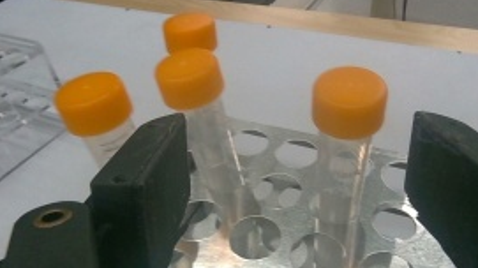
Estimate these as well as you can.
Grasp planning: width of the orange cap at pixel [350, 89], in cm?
approx. 2.0 cm
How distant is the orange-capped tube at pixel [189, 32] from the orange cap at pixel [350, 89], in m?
approx. 0.072 m
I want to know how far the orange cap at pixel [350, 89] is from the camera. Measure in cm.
approx. 10.7 cm
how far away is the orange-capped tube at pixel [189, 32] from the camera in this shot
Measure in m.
approx. 0.147 m
